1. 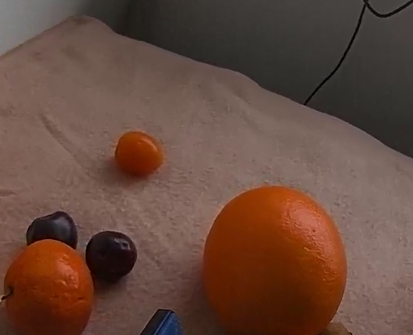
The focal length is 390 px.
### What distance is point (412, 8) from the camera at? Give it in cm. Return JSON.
{"answer_cm": 37.1}

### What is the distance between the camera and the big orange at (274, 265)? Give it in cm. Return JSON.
{"answer_cm": 14.2}

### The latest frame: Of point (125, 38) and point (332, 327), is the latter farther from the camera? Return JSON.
{"answer": false}

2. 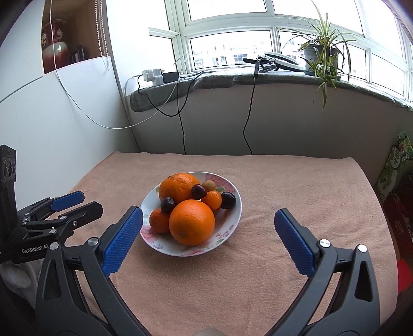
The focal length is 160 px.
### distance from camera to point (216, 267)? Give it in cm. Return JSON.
{"answer_cm": 18.7}

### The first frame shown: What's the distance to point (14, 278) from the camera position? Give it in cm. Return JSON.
{"answer_cm": 13.1}

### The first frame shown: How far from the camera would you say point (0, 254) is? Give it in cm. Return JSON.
{"answer_cm": 16.5}

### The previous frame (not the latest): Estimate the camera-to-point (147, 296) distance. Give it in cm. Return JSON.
{"answer_cm": 17.1}

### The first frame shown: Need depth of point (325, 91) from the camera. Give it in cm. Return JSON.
{"answer_cm": 45.9}

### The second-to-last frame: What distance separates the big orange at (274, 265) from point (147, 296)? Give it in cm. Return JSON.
{"answer_cm": 6.5}

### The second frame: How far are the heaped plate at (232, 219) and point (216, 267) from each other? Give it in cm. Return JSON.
{"answer_cm": 7.6}

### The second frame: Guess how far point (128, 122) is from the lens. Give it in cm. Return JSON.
{"answer_cm": 63.7}

